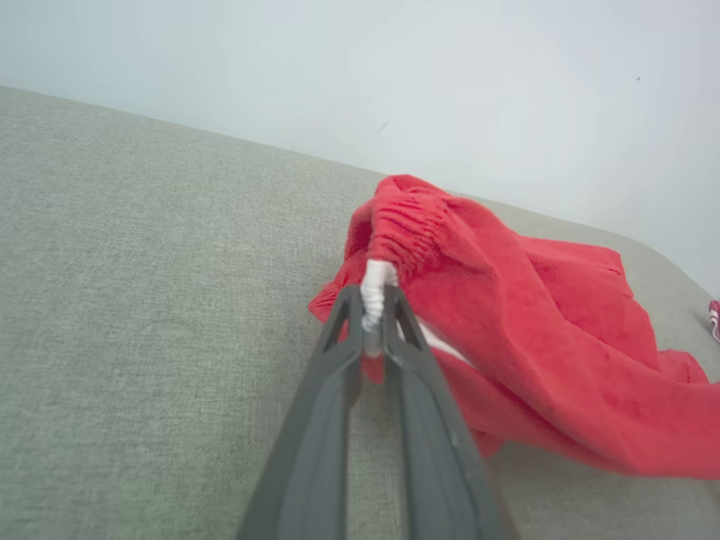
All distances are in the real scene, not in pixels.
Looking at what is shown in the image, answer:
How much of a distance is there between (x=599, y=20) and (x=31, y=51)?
0.757m

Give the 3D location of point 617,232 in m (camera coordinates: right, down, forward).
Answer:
(0.586, -0.087, 0.812)

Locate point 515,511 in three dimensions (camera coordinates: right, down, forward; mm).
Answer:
(73, 112, 161)

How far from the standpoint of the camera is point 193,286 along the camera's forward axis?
184mm

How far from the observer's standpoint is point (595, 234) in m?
0.513

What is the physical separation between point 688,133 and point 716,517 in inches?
29.61

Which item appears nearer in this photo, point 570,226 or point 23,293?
point 23,293

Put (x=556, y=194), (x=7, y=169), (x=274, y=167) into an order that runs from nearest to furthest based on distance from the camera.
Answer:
(x=7, y=169) < (x=274, y=167) < (x=556, y=194)

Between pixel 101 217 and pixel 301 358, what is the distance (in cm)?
13.9

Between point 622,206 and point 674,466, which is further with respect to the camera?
point 622,206

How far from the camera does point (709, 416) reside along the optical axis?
0.486 feet

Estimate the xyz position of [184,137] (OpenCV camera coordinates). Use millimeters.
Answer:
(-150, -113, 308)

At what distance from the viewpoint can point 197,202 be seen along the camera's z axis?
0.238 m

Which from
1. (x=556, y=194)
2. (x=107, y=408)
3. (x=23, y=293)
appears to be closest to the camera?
(x=107, y=408)

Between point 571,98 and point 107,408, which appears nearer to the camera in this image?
point 107,408

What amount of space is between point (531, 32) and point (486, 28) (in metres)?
0.072

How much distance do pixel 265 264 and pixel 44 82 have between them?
0.467m

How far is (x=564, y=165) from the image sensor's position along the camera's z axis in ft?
2.200

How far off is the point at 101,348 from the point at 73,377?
0.61 inches

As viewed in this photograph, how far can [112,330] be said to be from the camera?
15.3 centimetres

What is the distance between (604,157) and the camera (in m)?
0.678

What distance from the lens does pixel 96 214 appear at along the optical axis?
0.654 ft

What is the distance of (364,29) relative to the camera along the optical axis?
0.478 metres
